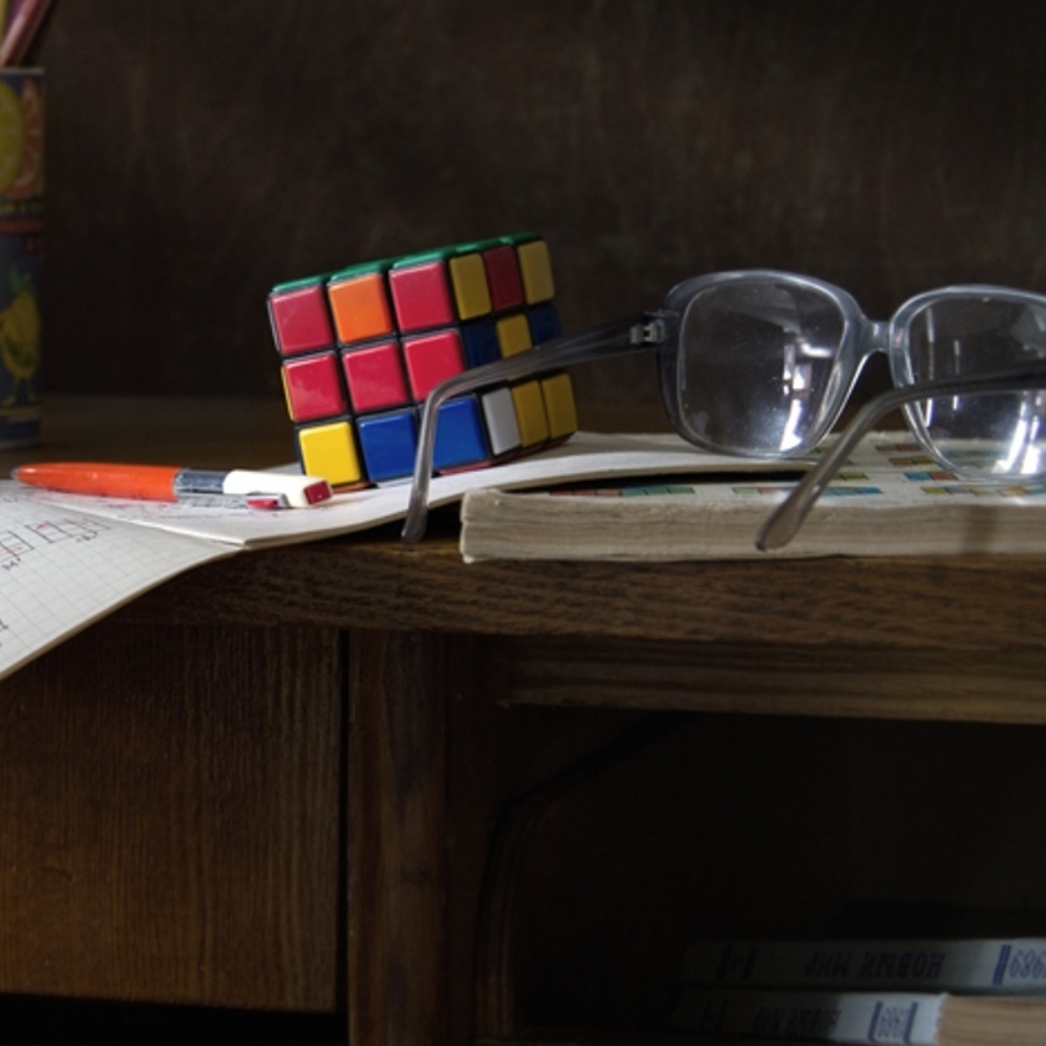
### Calculate the distance from the eyeglasses @ (x=809, y=368) to the rubik's cube @ (x=412, y=352). Answer in centimeters.
9.7

### How much is the width of the rubik's cube @ (x=412, y=352)? Answer in centimeters.
5.4

### What depth does the camera see the eyeglasses @ (x=809, y=368) at? Answer in centimeters.
70.7

